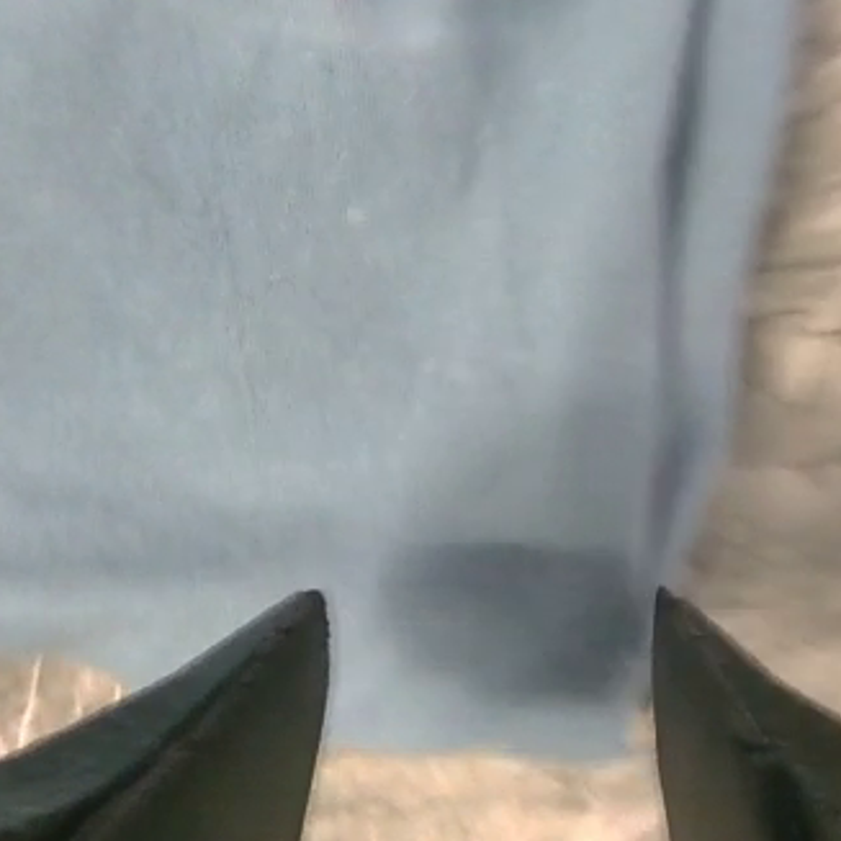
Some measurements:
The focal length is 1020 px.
Projected onto the approach axis, the distance from the fingertips to the cloth at (178, 255) comes to 0.04 m.
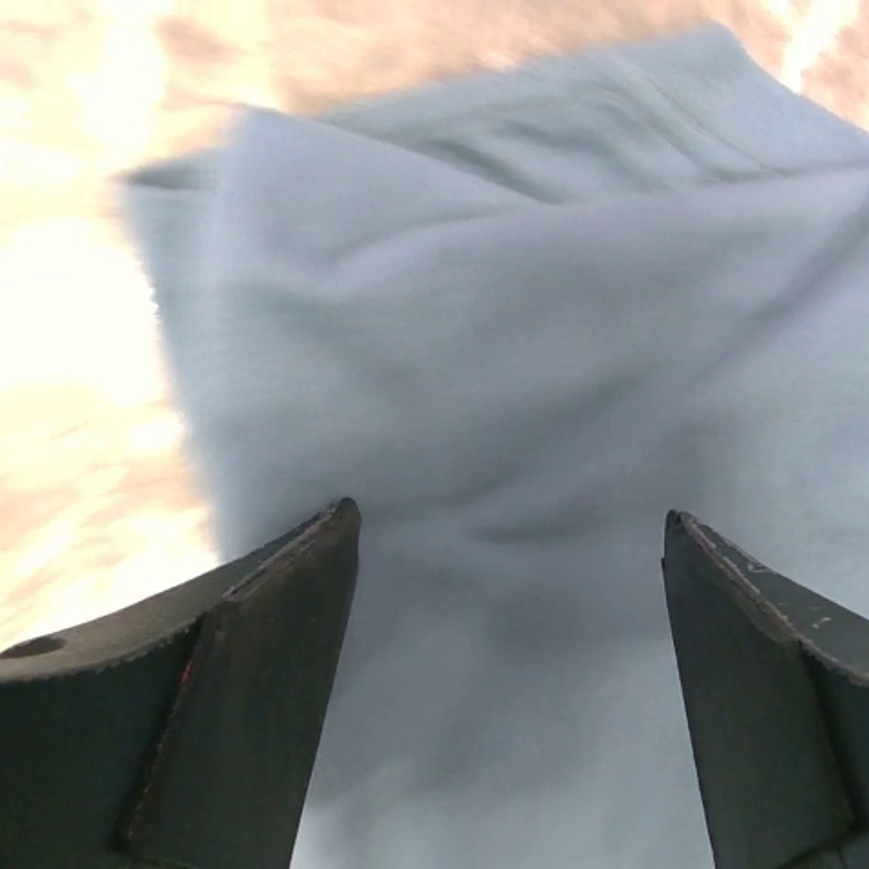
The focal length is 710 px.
Projected onto the approach axis, the distance from the fingertips to the cloth at (533, 308) comes to 0.05 m.
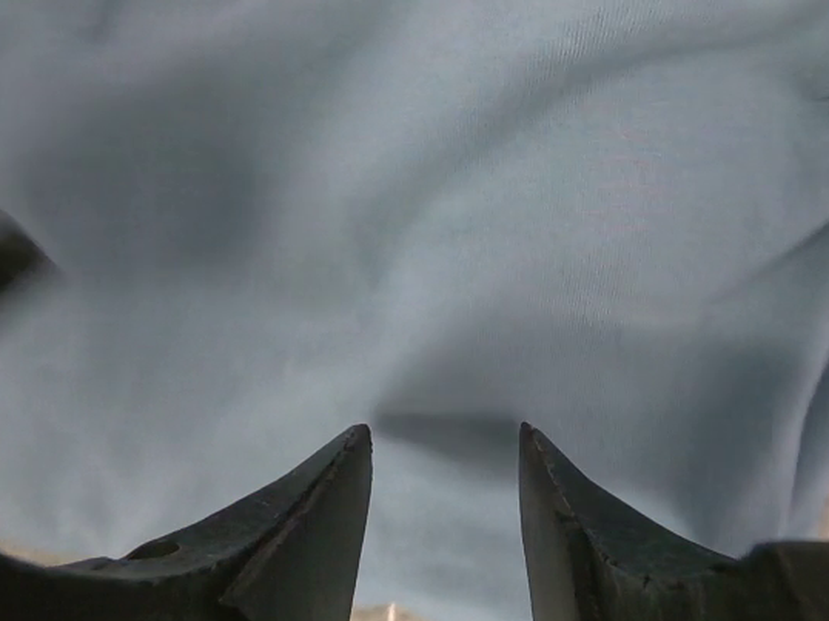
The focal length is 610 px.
Projected onto the approach axis, the distance from the fingertips to the cloth at (630, 227) comes to 0.04 m.
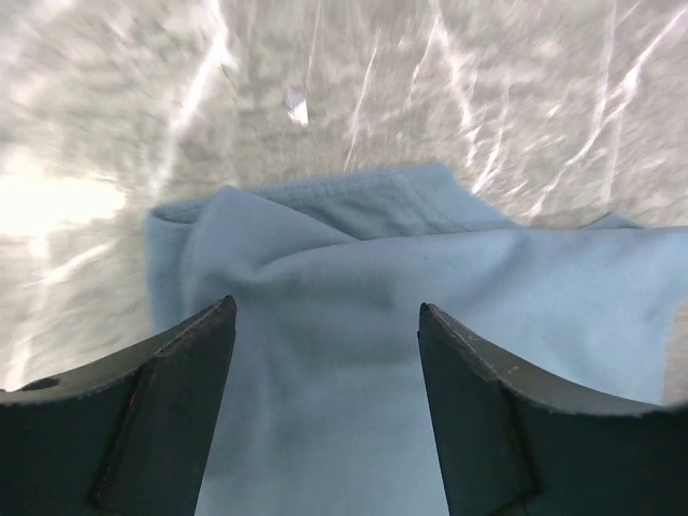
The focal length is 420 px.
Projected onto the approach axis, the distance from the fingertips to the cloth at (330, 263) comes to 0.03 m.
